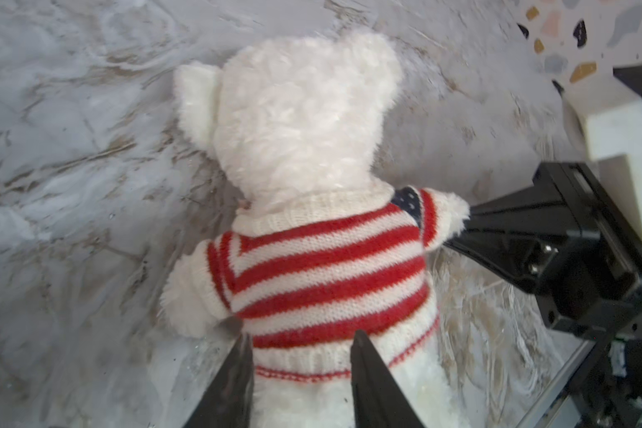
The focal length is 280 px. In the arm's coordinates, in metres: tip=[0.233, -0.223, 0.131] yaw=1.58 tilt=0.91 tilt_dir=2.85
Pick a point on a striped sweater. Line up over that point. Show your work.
Striped sweater: at (319, 270)
Going straight down, the gripper lands at: (265, 343)
Gap right in the image ~ 0.019 m
Gap up in the image ~ 0.030 m
Image right, in the arm's axes = (cos(yaw), sin(yaw)) = (cos(1.58), sin(1.58)) = (-0.009, 1.000)
Image up, in the arm's axes = (-sin(yaw), cos(yaw)) = (-1.000, -0.009)
Move = gap right * image right + gap up * image up = 0.019 * (-0.009, 1.000) + 0.030 * (-1.000, -0.009) = (-0.030, 0.019) m
Target = tip + move = (0.233, -0.223) + (-0.030, 0.019) = (0.203, -0.204) m
Distance to move = sqrt((-0.030)**2 + 0.019**2) = 0.036 m
Already lined up (within 0.02 m)? 0.036 >= 0.02, so no
